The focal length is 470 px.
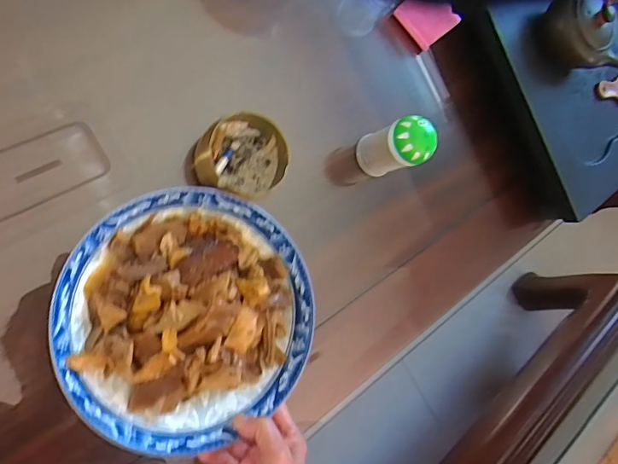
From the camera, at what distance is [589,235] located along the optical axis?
4.416 feet

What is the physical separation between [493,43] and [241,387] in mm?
504

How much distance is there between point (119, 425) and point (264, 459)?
0.11 meters

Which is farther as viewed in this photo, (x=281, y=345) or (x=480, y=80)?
(x=480, y=80)

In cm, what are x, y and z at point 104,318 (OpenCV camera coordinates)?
(-16.0, 6.8, 37.1)

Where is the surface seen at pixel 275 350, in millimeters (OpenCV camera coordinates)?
(-31, 109, 434)

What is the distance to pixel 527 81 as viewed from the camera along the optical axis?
1.958 ft

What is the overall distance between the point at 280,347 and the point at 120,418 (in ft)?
0.47

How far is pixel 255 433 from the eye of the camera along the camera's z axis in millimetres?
383

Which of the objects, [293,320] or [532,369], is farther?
[532,369]

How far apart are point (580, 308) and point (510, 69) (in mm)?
748

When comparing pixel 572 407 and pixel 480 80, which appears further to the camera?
pixel 572 407

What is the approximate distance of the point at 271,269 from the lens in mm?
442

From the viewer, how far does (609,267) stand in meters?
1.35

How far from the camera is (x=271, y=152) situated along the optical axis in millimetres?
462

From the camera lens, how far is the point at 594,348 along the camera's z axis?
38.45 inches

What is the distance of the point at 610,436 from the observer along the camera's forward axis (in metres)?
0.82

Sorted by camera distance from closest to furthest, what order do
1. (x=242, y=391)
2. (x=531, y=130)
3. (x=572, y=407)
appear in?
1. (x=242, y=391)
2. (x=531, y=130)
3. (x=572, y=407)

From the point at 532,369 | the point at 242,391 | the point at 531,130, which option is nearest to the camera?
the point at 242,391

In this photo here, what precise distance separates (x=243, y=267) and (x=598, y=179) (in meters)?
0.48

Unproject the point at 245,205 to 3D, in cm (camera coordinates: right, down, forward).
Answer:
(-5.7, -2.3, 42.2)

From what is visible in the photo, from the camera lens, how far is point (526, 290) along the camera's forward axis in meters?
1.34

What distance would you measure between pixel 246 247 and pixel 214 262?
40 millimetres
